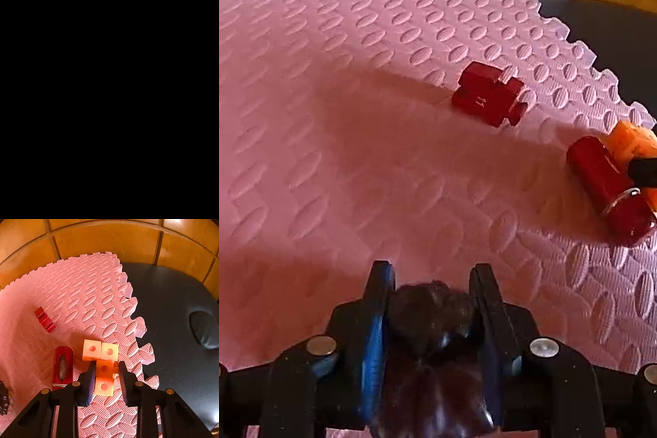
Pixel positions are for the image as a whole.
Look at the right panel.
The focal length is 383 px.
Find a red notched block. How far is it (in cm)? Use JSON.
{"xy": [489, 94], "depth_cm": 23.4}
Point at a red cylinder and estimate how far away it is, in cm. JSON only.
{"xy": [609, 191], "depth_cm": 19.6}
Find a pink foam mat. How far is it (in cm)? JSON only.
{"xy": [284, 138], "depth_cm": 21.6}
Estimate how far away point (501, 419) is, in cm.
6.4
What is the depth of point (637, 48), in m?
0.435
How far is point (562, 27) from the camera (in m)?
0.368
